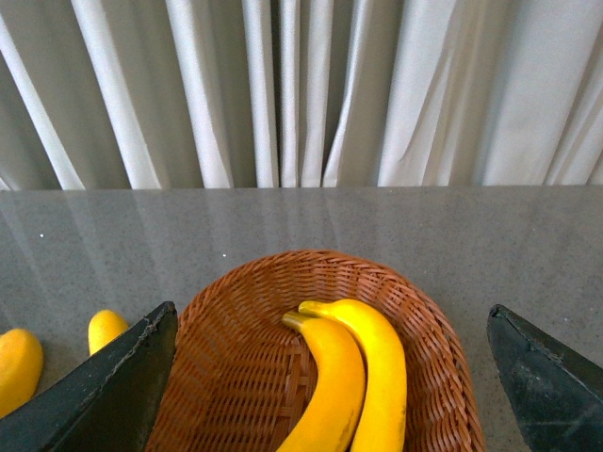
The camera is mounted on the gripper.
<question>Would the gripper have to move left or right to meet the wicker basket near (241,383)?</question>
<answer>left</answer>
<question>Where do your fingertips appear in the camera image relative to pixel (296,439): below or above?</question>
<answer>above</answer>
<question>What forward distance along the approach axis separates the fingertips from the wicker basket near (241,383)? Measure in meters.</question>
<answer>0.142</answer>
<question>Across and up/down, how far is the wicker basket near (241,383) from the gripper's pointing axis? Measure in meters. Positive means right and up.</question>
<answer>(-0.061, -0.213)</answer>
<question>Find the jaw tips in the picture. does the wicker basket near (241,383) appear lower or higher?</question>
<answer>lower</answer>
